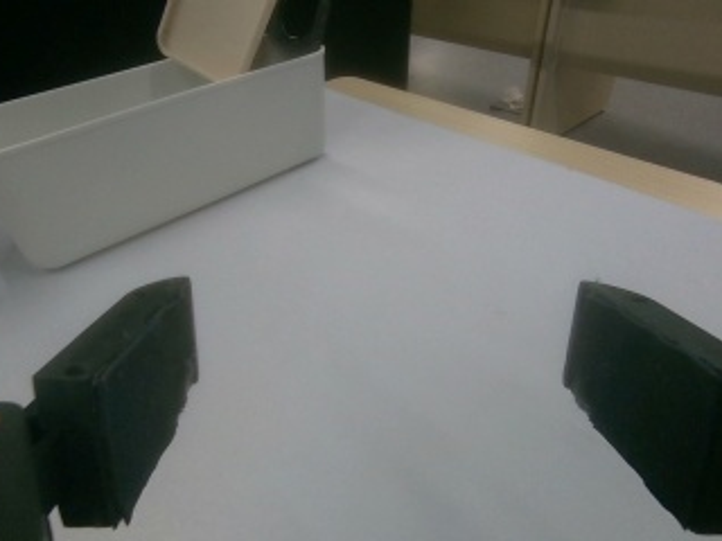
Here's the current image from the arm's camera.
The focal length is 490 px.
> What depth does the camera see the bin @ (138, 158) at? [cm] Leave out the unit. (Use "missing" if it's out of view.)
33.6
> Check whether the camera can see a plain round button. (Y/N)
N
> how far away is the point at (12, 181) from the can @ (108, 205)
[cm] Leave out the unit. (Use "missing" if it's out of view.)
missing
